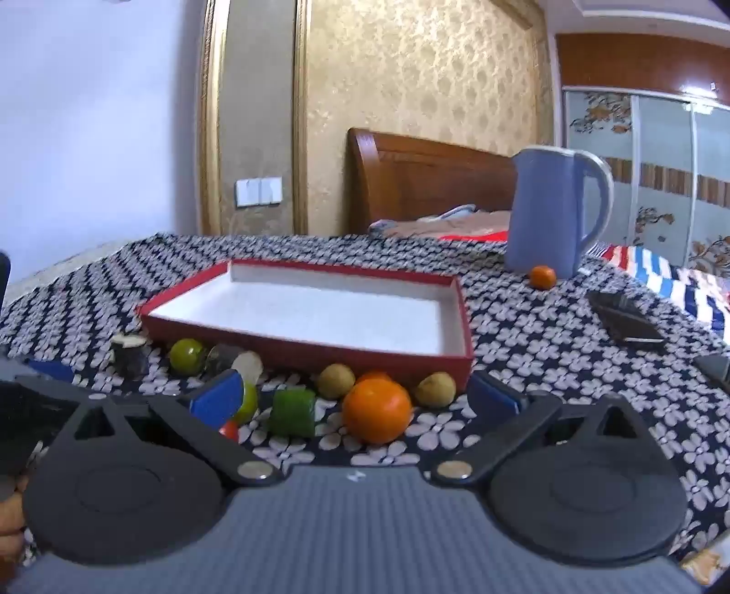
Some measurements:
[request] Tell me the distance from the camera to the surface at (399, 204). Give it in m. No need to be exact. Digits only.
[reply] 1.5
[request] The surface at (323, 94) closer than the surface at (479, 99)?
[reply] yes
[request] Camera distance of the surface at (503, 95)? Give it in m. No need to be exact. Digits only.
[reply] 2.0
